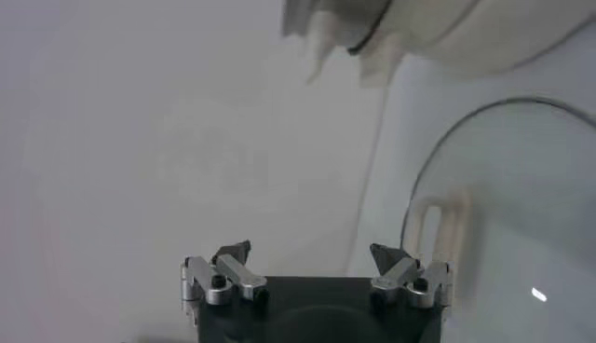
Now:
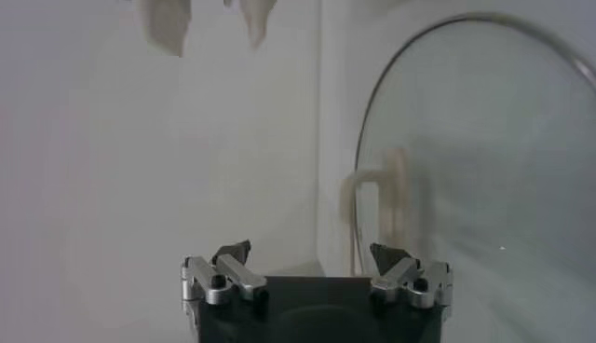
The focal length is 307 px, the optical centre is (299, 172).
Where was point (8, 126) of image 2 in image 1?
[125, 112]
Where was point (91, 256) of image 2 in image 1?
[152, 234]
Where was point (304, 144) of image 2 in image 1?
[355, 176]
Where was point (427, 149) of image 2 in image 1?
[482, 192]
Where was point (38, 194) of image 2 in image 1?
[128, 171]
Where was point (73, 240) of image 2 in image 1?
[141, 216]
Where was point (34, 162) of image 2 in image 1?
[134, 144]
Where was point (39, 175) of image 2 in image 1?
[133, 156]
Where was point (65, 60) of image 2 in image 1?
[183, 69]
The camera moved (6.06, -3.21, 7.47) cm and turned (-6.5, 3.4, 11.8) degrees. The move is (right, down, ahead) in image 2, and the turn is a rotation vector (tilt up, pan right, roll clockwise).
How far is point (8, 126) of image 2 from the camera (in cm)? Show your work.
Same point in image 1: (125, 112)
Lens distortion: small
Without the rotation = (125, 112) rotated by (6.5, -3.4, -11.8) degrees = (83, 114)
Shift in x = 83 - 8 = 75 px
Pixels from centre = 83 - 299 = -216 px
Depth = (focal length * move right - pixels from centre * move ahead) / shift = (307 * 6.06 - (-216) * 7.47) / 75 = (1860.42 - (-1613.52)) / 75 = 3473.94 / 75 = 46.3 cm
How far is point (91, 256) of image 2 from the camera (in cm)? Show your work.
Same point in image 1: (152, 234)
Lens distortion: small
Without the rotation = (152, 234) rotated by (6.5, -3.4, -11.8) degrees = (145, 231)
Shift in x = 145 - 91 = 54 px
Pixels from centre = 145 - 299 = -154 px
Depth = (focal length * move right - pixels from centre * move ahead) / shift = (307 * 6.06 - (-154) * 7.47) / 54 = (1860.42 - (-1150.38)) / 54 = 3010.8 / 54 = 55.8 cm
